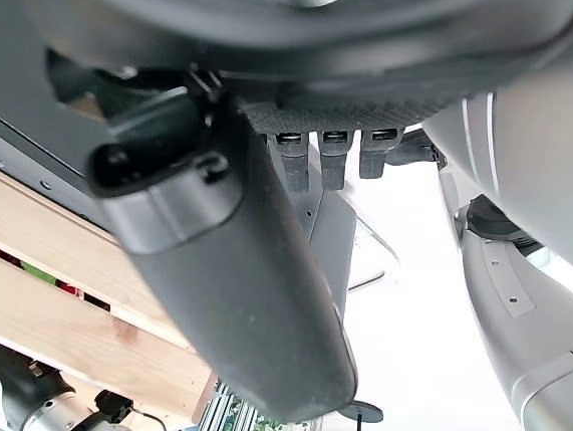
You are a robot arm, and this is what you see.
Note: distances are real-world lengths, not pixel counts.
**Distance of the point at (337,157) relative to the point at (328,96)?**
10.9 cm

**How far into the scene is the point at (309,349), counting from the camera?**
8.5 cm

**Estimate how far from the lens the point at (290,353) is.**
8.2 cm

